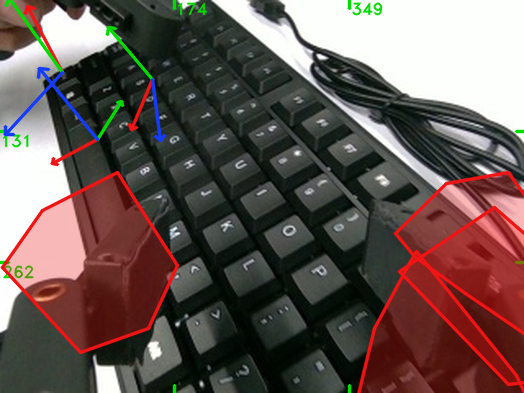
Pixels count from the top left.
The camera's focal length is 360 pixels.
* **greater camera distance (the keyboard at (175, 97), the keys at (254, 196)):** keyboard
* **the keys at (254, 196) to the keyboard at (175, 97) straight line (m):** 0.085
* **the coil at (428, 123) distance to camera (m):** 0.170
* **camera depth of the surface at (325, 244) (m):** 0.129
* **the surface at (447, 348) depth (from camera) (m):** 0.068
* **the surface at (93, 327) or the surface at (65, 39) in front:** surface at (93, 327)
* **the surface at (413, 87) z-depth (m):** 0.194
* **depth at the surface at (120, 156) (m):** 0.168
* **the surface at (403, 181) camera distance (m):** 0.134
